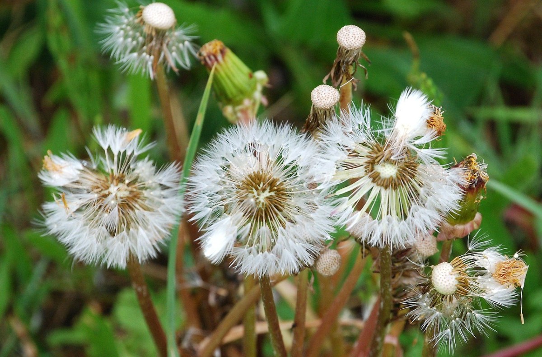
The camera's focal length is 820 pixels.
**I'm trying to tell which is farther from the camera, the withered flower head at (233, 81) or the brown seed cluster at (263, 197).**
the withered flower head

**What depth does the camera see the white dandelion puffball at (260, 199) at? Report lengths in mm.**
206 millimetres

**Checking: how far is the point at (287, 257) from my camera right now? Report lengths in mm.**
201 millimetres

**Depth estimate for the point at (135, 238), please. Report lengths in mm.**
223 millimetres

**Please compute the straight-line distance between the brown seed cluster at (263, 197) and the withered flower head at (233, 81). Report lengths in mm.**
52 millimetres

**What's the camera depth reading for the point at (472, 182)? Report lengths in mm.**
204 millimetres

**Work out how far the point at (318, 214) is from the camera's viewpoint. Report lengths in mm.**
203 millimetres

